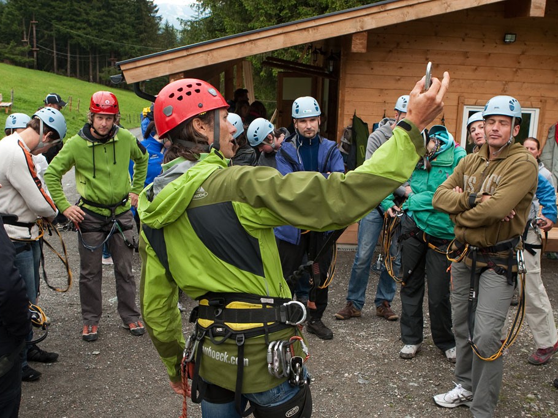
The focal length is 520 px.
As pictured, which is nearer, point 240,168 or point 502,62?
point 240,168

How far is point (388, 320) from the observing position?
624cm

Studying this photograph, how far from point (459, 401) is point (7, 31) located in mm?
78353

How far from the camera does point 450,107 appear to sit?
9.86m

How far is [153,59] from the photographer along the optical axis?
770 cm

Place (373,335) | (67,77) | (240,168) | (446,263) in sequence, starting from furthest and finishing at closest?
(67,77)
(373,335)
(446,263)
(240,168)

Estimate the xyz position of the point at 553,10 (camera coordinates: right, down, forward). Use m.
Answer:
(4.96, -3.60, 9.62)

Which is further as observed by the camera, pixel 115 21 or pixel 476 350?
pixel 115 21

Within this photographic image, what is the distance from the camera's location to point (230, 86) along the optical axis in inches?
628

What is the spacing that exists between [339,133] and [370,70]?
126cm

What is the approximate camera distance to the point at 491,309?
12.9ft

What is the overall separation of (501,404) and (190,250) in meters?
3.48

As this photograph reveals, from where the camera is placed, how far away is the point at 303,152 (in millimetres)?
5794

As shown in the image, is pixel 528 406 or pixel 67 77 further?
pixel 67 77

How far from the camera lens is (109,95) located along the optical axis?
544cm

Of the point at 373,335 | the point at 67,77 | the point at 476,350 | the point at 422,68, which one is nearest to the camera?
the point at 476,350

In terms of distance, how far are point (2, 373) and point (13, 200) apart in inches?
89.6

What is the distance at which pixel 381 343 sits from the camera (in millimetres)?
5628

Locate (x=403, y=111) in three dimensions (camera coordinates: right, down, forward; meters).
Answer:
(1.29, -1.00, 5.45)

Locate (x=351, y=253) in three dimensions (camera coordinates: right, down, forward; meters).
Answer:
(1.25, 0.76, 9.08)

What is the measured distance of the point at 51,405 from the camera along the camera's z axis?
4.38 m

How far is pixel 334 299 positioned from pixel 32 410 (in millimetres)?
3897

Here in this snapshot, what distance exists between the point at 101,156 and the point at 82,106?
4018 cm
